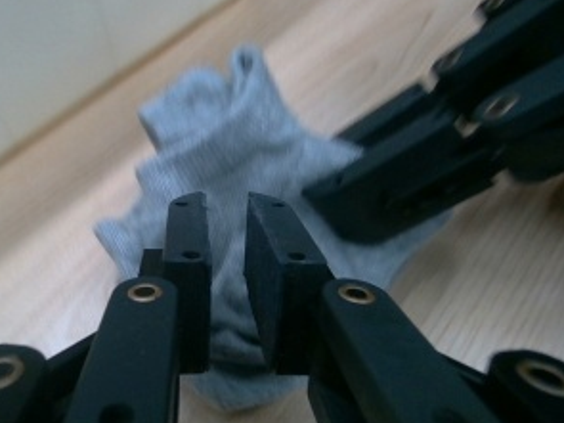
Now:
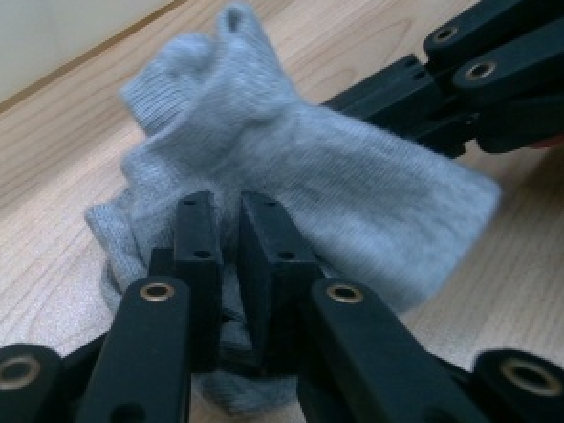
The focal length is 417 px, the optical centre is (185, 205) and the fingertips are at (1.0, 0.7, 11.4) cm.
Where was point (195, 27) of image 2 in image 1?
[228, 38]
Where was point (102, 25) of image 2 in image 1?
[149, 39]
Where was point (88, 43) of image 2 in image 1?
[139, 54]
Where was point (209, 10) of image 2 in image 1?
[240, 19]
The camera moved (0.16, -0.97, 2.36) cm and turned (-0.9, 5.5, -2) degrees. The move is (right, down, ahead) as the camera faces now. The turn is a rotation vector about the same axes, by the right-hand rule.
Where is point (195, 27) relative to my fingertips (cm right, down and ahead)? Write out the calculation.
In image 1: (228, 38)
Lens distortion: small
With the camera's turn undone = (228, 38) rotated by (0.9, -5.5, 2) degrees = (194, 32)
Parallax in y = 32 - 27 = 5 px, too small to triangulate
Depth by eye ≈ 19.0 cm
Right of the camera = (x - centre x) × depth / focal length = (195 - 185) × 19.0 / 417 = 0.5 cm
Down from the camera = (y - centre y) × depth / focal length = (27 - 205) × 19.0 / 417 = -8.1 cm
Offset = (right, down, depth) - fingertips = (0.5, -8.1, 19.0) - (1.0, 0.7, 11.4) = (-0.5, -8.8, 7.6) cm
Would the fingertips close on that exact spot? no
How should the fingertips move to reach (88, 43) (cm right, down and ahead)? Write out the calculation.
In image 1: (139, 54)
Lens distortion: small
With the camera's turn undone = (139, 54) rotated by (0.9, -5.5, 2) degrees = (103, 42)
Parallax in x = 103 - 88 = 15 px
Pixels from centre = 103 - 185 = -82 px
Depth = (focal length × move right - pixels from centre × move ahead) / parallax = (417 × 0.16 - (-82) × 2.36) / 15 = (66.72 - (-193.52)) / 15 = 260.24 / 15 = 17.3 cm
Right of the camera = (x - centre x) × depth / focal length = (88 - 185) × 17.3 / 417 = -4.0 cm
Down from the camera = (y - centre y) × depth / focal length = (43 - 205) × 17.3 / 417 = -6.7 cm
Offset = (right, down, depth) - fingertips = (-4.0, -6.7, 17.3) - (1.0, 0.7, 11.4) = (-5.0, -7.4, 5.9) cm
Would the fingertips close on that exact spot? no
